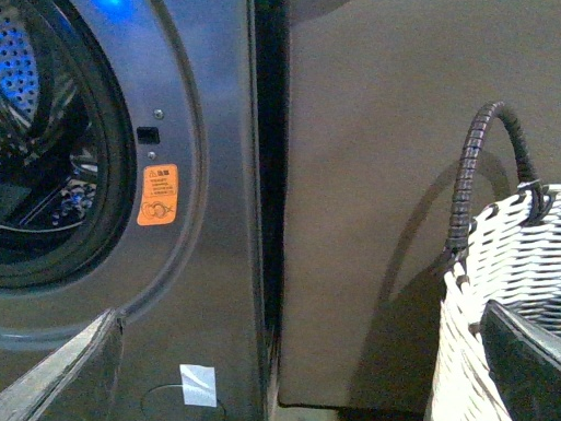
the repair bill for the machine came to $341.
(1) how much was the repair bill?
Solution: the repair bill was $341.
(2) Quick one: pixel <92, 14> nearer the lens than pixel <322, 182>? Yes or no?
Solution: yes
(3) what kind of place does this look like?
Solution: it looks like a laundry area with big metal front-loading machines.
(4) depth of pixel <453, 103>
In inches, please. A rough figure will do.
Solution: approx. 14in
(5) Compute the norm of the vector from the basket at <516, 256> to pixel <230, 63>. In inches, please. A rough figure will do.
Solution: approx. 11in
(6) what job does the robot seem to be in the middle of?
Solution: it seems to be doing laundry, probably moving clothes between a machine and a container.
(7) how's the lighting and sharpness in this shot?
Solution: fairly dim but mostly clear
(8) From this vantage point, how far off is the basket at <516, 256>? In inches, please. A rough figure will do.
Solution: approx. 15in
